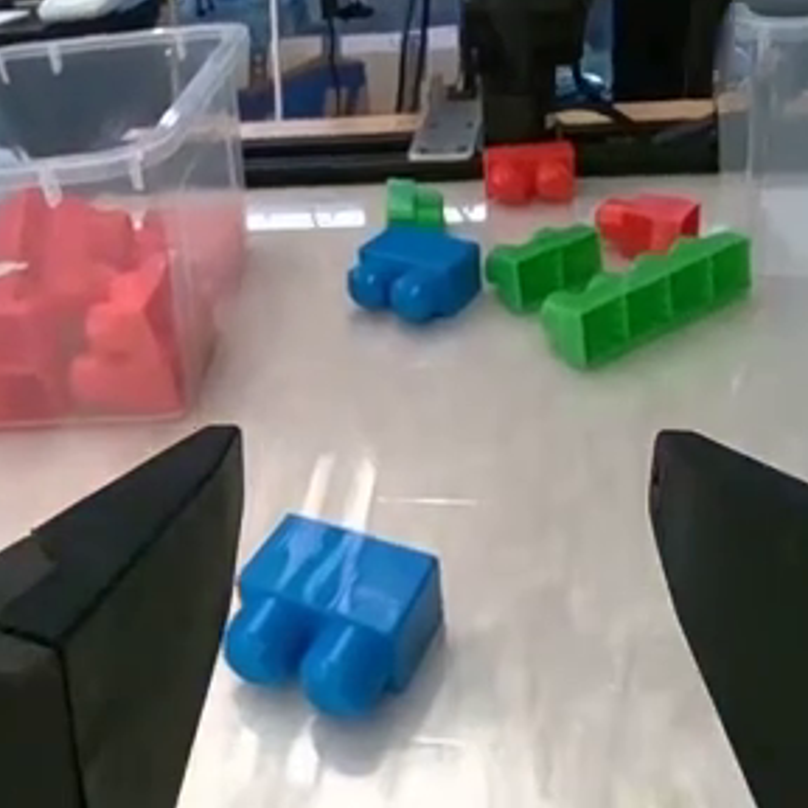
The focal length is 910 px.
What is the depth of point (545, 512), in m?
0.381
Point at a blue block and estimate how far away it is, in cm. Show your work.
Location: (332, 610)
Edge pixels: (310, 700), (361, 531)
Size in the image = sqrt((361 - 310)^2 + (700 - 531)^2) = 177 px
Physical size: about 6.1 cm
Depth = focal length * physical size / size in the image = 910 * 6.1 / 177 = 31.4 cm
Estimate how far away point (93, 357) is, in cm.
44.9
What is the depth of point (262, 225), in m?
0.675
